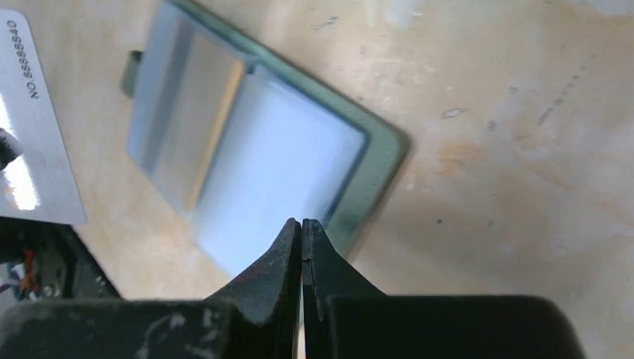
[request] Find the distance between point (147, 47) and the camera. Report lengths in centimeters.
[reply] 20.8 cm.
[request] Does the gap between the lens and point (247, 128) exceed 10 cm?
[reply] Yes.
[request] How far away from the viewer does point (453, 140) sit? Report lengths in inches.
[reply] 5.1 in.
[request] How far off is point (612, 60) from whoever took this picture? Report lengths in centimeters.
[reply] 10.1 cm.
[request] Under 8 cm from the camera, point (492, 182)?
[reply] No.
